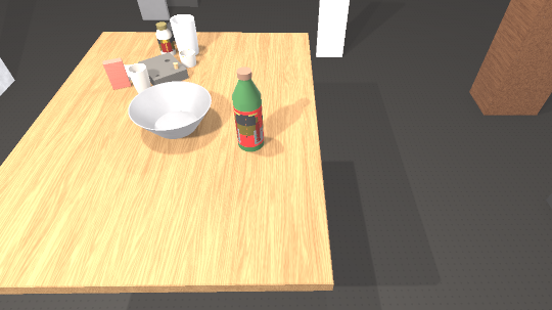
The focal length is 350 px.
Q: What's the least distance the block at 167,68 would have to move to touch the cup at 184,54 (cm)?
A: 1.3 cm
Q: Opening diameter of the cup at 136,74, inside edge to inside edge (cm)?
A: 4.4 cm
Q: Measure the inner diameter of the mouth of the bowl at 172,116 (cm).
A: 18.7 cm
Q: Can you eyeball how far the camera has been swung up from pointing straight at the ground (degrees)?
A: 45°
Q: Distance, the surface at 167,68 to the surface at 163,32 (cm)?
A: 13.5 cm
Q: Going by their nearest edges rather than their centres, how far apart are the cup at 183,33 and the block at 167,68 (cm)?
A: 3.7 cm
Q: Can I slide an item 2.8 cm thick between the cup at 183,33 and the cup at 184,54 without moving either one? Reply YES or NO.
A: NO
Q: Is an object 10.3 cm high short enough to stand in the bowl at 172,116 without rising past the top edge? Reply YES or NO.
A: NO
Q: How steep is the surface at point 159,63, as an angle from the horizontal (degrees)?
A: 0°
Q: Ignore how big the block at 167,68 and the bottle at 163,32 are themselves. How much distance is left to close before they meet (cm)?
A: 2.8 cm
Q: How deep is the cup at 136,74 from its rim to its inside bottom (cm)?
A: 6.8 cm
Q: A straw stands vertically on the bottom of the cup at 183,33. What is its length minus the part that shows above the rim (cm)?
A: 10.6 cm
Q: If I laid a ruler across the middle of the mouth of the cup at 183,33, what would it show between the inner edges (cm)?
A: 6.1 cm
